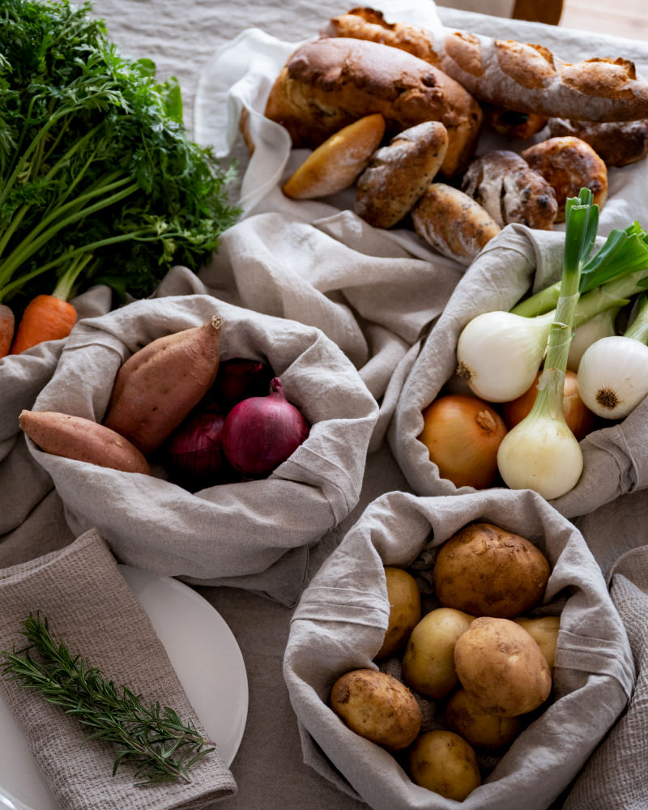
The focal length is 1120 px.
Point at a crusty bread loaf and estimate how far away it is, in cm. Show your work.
Position in the image: (367, 91)
Endpoints: (276, 79), (480, 115)
Apparent size = √((480 − 276)² + (115 − 79)²) = 207 px
Actual size ≈ 20.2 cm
Depth = focal length × actual size / apparent size = 1120 × 20.2 / 207 = 109.3 cm
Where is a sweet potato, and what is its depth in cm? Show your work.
Position in the image: (163, 385)
Endpoints: (121, 433), (219, 318)
Apparent size = √((219 − 121)² + (433 − 318)²) = 151 px
Actual size ≈ 12.3 cm
Depth = focal length × actual size / apparent size = 1120 × 12.3 / 151 = 91.2 cm
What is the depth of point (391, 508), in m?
0.88
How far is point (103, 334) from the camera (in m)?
0.94
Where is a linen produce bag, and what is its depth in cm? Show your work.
Position in the image: (218, 513)
Endpoints: (36, 401), (356, 493)
Apparent size = √((356 − 36)² + (493 − 401)²) = 333 px
Actual size ≈ 26.2 cm
Depth = focal length × actual size / apparent size = 1120 × 26.2 / 333 = 88.1 cm
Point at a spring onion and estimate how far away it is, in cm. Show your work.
Position in the image: (546, 422)
Endpoints: (536, 490), (585, 189)
Apparent size = √((585 − 536)² + (490 − 189)²) = 305 px
Actual size ≈ 24.8 cm
Depth = focal length × actual size / apparent size = 1120 × 24.8 / 305 = 91.1 cm
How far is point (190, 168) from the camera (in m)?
1.04
